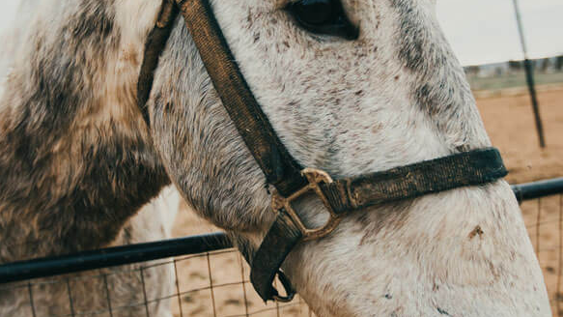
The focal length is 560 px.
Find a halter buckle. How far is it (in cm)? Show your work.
Pixel: (306, 189)
Endpoints: (303, 169), (316, 238)
Span in pixels = √((316 - 303)² + (238 - 169)²) = 70 px
True span ≈ 5.2 cm
Depth = focal length × true span / span in pixels = 560 × 5.2 / 70 = 41.6 cm
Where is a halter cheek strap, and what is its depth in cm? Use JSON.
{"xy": [267, 137], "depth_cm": 43.5}
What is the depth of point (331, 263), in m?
0.43
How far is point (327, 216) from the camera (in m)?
0.43
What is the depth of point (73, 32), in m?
0.55
